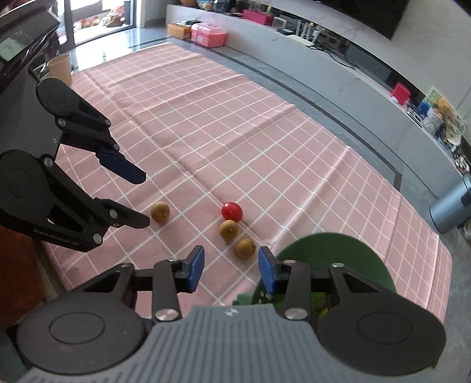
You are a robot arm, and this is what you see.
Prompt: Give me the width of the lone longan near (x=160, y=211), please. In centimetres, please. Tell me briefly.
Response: The lone longan near (x=160, y=211) is roughly 2.6 centimetres across.

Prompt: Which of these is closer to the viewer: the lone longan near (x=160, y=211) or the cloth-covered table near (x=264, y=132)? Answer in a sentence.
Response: Comparing the lone longan near (x=160, y=211) with the cloth-covered table near (x=264, y=132), the nearer to the camera is the lone longan.

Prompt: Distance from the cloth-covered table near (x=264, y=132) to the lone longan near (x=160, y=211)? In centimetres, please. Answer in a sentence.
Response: In the real scene, the lone longan near (x=160, y=211) and the cloth-covered table near (x=264, y=132) are separated by 26.3 centimetres, point to point.

